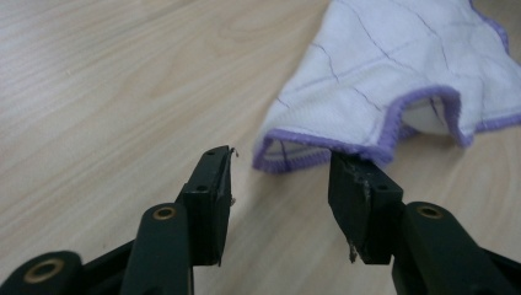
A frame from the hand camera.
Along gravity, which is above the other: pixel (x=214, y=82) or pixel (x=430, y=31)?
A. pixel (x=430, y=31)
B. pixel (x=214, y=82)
A.
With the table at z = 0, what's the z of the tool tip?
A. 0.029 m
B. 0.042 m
A.
